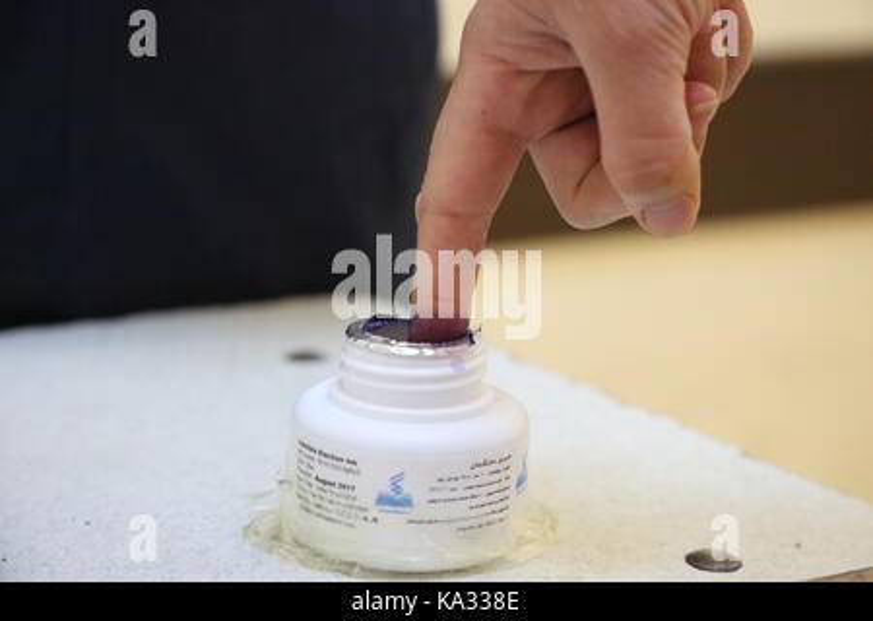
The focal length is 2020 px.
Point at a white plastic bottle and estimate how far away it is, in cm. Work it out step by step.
Pixel: (406, 455)
Edge pixels: (383, 569), (429, 344)
Apparent size = √((429 − 383)² + (569 − 344)²) = 230 px
True size ≈ 6.1 cm
Distance = focal length × true size ÷ apparent size = 2020 × 6.1 ÷ 230 = 53.6 cm
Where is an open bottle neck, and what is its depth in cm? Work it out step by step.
Pixel: (412, 377)
Edge pixels: (340, 375), (482, 379)
Apparent size = √((482 − 340)² + (379 − 375)²) = 142 px
True size ≈ 3.7 cm
Distance = focal length × true size ÷ apparent size = 2020 × 3.7 ÷ 142 = 52.6 cm
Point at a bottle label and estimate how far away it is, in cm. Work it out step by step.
Pixel: (406, 488)
Edge pixels: (293, 486), (520, 491)
Apparent size = √((520 − 293)² + (491 − 486)²) = 227 px
True size ≈ 6.0 cm
Distance = focal length × true size ÷ apparent size = 2020 × 6.0 ÷ 227 = 53.4 cm
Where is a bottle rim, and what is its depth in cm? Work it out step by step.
Pixel: (400, 338)
Edge pixels: (346, 330), (474, 346)
Apparent size = √((474 − 346)² + (346 − 330)²) = 129 px
True size ≈ 3.5 cm
Distance = focal length × true size ÷ apparent size = 2020 × 3.5 ÷ 129 = 54.8 cm
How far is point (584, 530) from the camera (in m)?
0.568
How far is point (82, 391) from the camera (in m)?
0.681
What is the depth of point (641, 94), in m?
0.495
